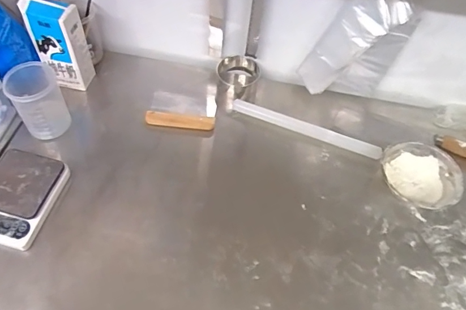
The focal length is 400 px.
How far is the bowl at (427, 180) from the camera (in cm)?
77.7
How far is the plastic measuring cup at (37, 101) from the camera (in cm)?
82.5
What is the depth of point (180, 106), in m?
0.895
